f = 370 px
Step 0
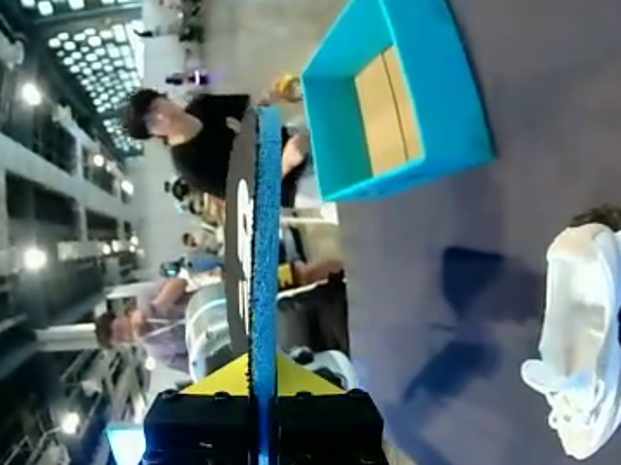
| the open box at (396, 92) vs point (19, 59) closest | the open box at (396, 92) |
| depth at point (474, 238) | 0.55 m |
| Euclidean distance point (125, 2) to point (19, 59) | 2.50 m |
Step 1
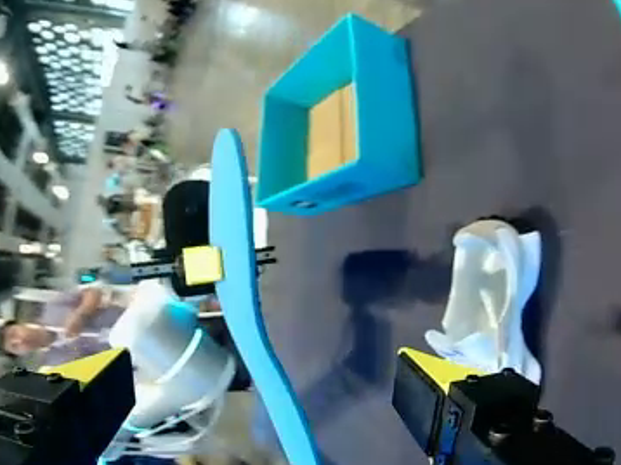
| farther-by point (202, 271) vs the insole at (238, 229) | 0.03 m |
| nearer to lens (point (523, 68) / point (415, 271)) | point (523, 68) |
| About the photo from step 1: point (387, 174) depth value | 0.57 m |
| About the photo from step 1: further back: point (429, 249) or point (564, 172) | point (429, 249) |
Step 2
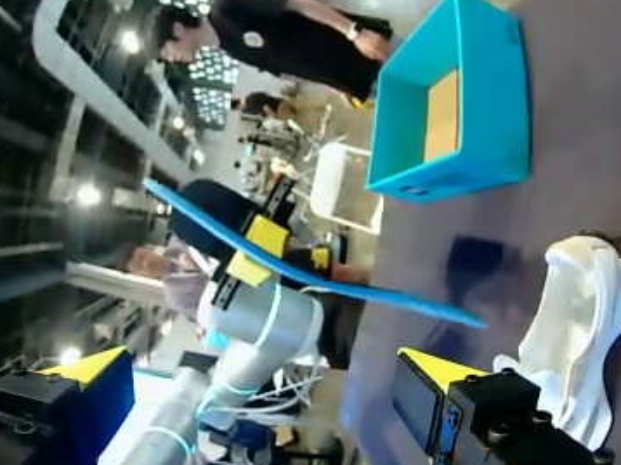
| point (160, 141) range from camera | 7.05 m |
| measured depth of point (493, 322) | 0.51 m |
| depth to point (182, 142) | 7.11 m |
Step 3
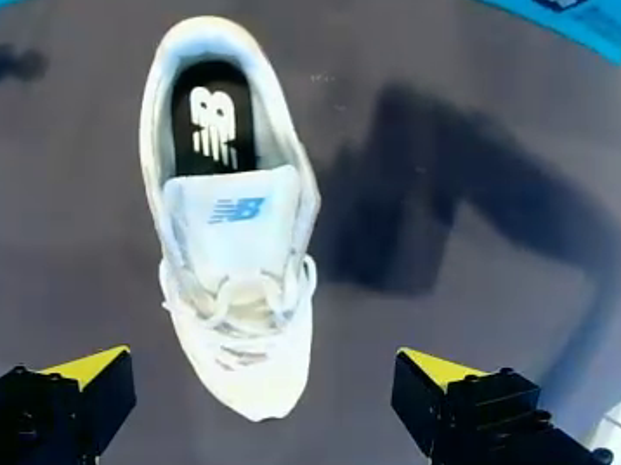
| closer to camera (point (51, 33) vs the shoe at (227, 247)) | the shoe at (227, 247) |
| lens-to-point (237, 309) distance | 0.20 m |
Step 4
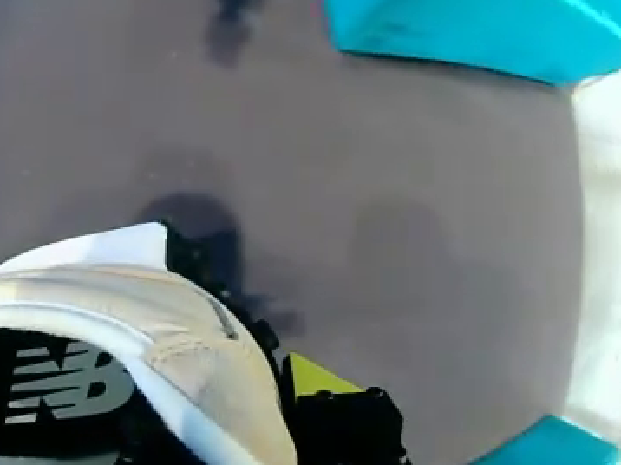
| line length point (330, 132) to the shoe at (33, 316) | 0.21 m |
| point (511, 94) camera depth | 0.30 m |
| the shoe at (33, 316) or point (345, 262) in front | the shoe at (33, 316) |
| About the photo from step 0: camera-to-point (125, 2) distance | 5.67 m |
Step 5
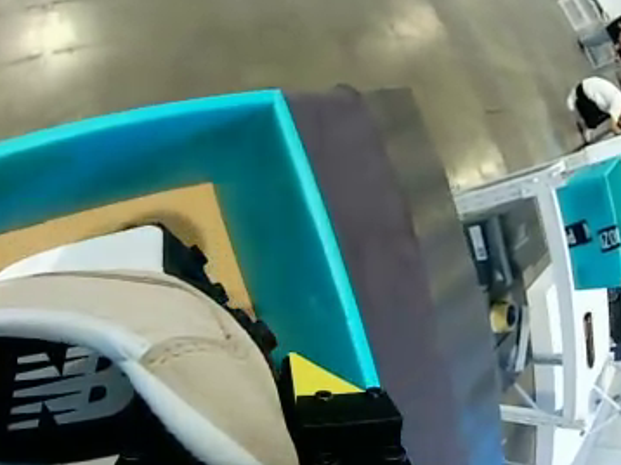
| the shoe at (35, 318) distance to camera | 0.06 m |
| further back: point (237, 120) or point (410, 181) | point (410, 181) |
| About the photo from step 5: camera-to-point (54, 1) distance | 0.90 m |
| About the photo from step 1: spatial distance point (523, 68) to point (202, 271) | 0.50 m |
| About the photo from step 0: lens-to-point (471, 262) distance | 0.56 m |
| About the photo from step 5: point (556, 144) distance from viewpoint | 2.67 m |
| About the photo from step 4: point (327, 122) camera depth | 0.24 m |
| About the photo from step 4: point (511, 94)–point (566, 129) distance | 0.12 m |
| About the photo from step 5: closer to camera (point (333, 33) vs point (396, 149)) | point (396, 149) |
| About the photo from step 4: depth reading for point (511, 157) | 0.31 m |
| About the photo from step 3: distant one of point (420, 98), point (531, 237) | point (531, 237) |
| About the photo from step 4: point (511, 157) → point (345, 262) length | 0.20 m |
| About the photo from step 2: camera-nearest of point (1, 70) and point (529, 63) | point (529, 63) |
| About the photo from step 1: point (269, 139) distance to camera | 0.86 m |
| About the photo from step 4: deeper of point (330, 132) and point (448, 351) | point (448, 351) |
